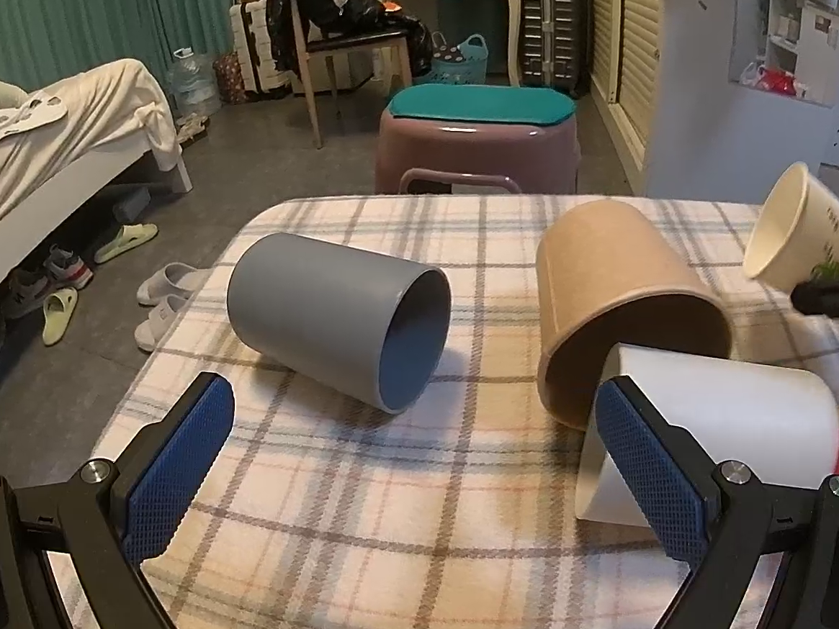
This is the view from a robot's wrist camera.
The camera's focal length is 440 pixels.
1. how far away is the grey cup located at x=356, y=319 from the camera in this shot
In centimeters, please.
~18.0 cm
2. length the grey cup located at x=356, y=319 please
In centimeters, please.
~11.6 cm
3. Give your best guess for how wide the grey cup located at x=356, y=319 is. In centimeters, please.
~6.5 cm
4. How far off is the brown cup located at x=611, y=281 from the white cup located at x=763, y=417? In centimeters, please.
~8.1 cm
